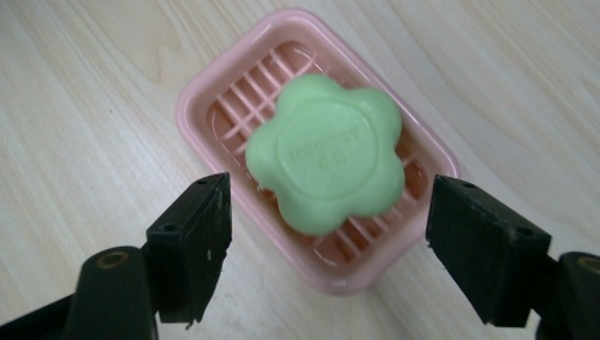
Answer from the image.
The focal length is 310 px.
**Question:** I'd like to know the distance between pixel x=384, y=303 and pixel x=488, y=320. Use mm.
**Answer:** 97 mm

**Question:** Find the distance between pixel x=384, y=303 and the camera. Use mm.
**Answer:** 159 mm

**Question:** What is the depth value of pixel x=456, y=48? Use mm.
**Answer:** 169 mm

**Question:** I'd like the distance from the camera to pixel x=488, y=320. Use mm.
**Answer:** 68 mm

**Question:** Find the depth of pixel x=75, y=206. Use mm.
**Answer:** 175 mm

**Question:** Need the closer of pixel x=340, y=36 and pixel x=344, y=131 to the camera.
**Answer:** pixel x=344, y=131

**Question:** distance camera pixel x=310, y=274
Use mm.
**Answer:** 130 mm

